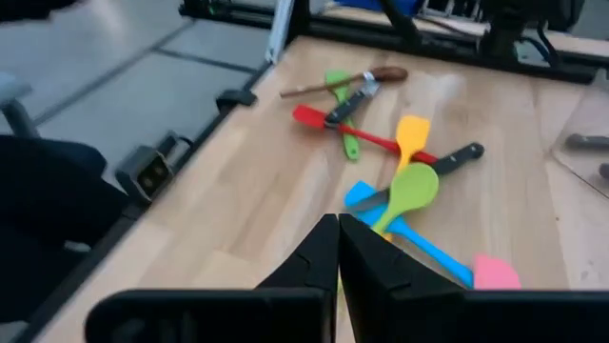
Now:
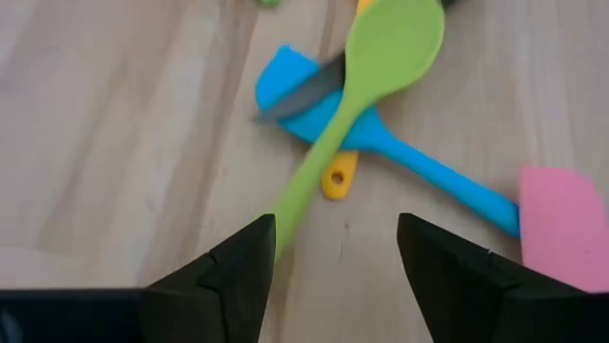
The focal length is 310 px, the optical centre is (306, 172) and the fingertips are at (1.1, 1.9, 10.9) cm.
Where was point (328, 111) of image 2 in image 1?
[380, 213]
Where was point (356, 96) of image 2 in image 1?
[394, 208]
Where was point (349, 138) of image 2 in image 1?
[390, 227]
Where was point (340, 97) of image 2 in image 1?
[386, 207]
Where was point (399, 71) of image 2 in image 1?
[415, 200]
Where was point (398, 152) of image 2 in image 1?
[414, 236]
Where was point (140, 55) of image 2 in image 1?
[285, 174]
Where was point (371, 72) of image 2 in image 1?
[402, 199]
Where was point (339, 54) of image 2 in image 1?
[386, 188]
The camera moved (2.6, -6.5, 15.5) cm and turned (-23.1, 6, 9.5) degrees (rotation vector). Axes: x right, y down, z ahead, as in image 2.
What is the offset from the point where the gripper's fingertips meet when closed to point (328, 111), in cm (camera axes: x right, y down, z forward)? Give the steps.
Match in image 1: (380, 213)
Lens distortion: small
With the camera's turn undone = (380, 213) rotated by (23.1, -6, -9.5) degrees = (343, 76)
Parallax in y = 76 − 111 = -35 px
Pixels from centre = 76 − 172 = -96 px
Depth = (focal length × move down − pixels from centre × move ahead) ÷ parallax = (310 × (-6.5) − (-96) × 15.5) ÷ (-35) = (-2015 − (-1488)) ÷ (-35) = -527 ÷ (-35) = 15.1 cm
Right of the camera = (x − centre x) × depth ÷ focal length = (328 − 306) × 15.1 ÷ 310 = 1.1 cm
Down from the camera = (y − centre y) × depth ÷ focal length = (111 − 172) × 15.1 ÷ 310 = -3.0 cm
From the fingertips = (right, down, depth) − fingertips = (1.1, -3.0, 15.1) − (1.1, 1.9, 10.9) = (0.0, -4.9, 4.2) cm
Between the fingers? no
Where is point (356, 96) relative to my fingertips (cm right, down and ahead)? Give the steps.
Match in image 1: (394, 208)
Lens distortion: small
With the camera's turn undone = (394, 208) rotated by (23.1, -6, -9.5) degrees = (357, 68)
Parallax in y = 68 − 96 = -28 px
Pixels from centre = 68 − 172 = -104 px
Depth = (focal length × move down − pixels from centre × move ahead) ÷ parallax = (310 × (-6.5) − (-104) × 15.5) ÷ (-28) = (-2015 − (-1612)) ÷ (-28) = -403 ÷ (-28) = 14.4 cm
Right of the camera = (x − centre x) × depth ÷ focal length = (356 − 306) × 14.4 ÷ 310 = 2.3 cm
Down from the camera = (y − centre y) × depth ÷ focal length = (96 − 172) × 14.4 ÷ 310 = -3.5 cm
From the fingertips = (right, down, depth) − fingertips = (2.3, -3.5, 14.4) − (1.1, 1.9, 10.9) = (1.2, -5.4, 3.5) cm
Between the fingers? no
